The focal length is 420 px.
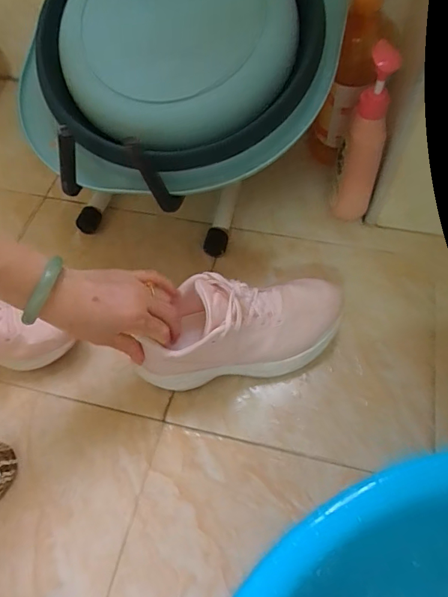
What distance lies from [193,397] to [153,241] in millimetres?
252

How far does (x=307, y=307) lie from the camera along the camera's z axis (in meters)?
0.49

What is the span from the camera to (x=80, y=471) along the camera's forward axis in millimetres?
467

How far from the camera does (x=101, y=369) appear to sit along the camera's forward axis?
0.53 metres

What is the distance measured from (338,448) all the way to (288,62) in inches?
17.23

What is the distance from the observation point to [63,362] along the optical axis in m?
0.53

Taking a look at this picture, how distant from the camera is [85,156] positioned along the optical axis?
0.50m

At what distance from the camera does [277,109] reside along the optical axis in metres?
0.46

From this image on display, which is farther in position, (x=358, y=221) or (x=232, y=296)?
(x=358, y=221)

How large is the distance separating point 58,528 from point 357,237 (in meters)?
0.52

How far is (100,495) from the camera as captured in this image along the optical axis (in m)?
0.45

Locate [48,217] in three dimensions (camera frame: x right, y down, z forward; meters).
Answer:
(-0.281, -0.130, 0.676)

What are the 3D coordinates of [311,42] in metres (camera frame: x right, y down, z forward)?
(0.098, -0.287, 0.474)

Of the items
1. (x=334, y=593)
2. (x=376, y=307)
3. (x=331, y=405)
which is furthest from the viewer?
(x=376, y=307)

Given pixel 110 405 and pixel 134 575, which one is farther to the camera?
pixel 110 405

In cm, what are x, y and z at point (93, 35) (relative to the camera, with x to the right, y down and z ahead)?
(-15.2, -30.8, 49.6)

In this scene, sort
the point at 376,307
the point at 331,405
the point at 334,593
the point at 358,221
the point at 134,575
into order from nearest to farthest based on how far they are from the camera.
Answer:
the point at 334,593 < the point at 134,575 < the point at 331,405 < the point at 376,307 < the point at 358,221

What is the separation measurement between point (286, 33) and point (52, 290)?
1.261ft

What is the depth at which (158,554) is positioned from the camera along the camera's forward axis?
1.391 ft

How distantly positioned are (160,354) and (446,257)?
0.42m

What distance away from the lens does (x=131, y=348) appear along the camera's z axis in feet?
1.45

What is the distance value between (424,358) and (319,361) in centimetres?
12.9

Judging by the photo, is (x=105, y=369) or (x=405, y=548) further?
(x=105, y=369)
